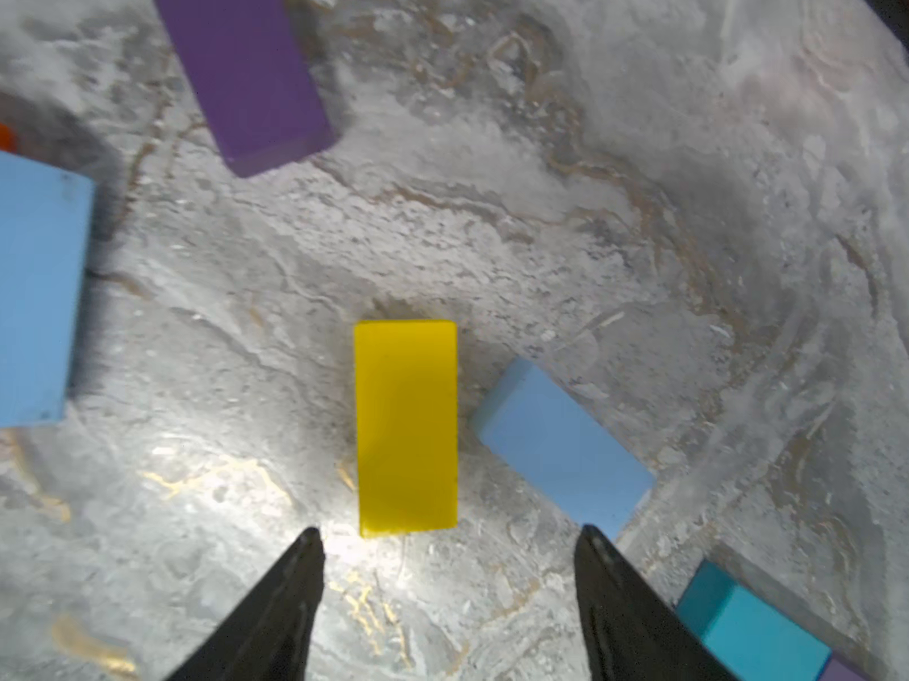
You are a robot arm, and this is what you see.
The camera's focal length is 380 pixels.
Are my fingertips within 6cm of the purple block at pixel (245,64)?
nope
Are my fingertips within 6cm of the light blue block at pixel (6,206)?
nope
Are my fingertips within 1.4cm of the yellow block at pixel (408,457)?
nope
Are my fingertips within 28cm of the teal block at pixel (756,642)?
yep
